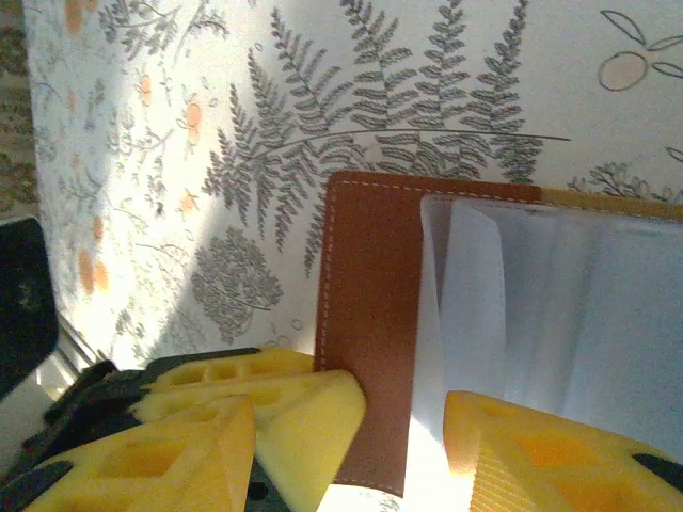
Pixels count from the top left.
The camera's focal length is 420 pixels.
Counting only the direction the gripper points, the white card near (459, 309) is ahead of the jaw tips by 18 mm.
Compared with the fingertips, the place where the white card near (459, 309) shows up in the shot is higher.
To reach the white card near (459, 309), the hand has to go right.
